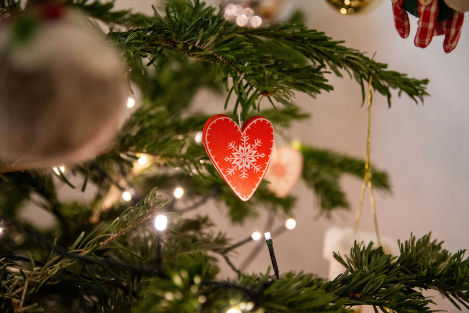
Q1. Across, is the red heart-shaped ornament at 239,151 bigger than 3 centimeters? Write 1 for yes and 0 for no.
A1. 1

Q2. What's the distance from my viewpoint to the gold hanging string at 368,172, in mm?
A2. 317 millimeters

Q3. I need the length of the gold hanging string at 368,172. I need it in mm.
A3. 113 millimeters

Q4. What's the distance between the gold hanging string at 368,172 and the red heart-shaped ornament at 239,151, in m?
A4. 0.09 meters

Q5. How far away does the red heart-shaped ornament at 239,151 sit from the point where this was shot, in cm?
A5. 28 centimeters

